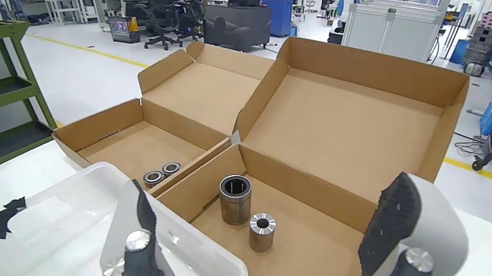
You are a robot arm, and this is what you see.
Need the dark sleeve's length. Use centimetres. -> A ruler laid along the dark sleeve would read about 8.5 centimetres.
Tell me the actual length of the small steel bushing. Use centimetres. -> The span of the small steel bushing along its longest direction is 6.3 centimetres.
Do you know how wide the dark sleeve is in centimetres? -> From the image, the width of the dark sleeve is estimated at 4.7 centimetres.
I'd like to know the width of the small steel bushing. Use centimetres. -> The estimated width of the small steel bushing is 3.6 centimetres.
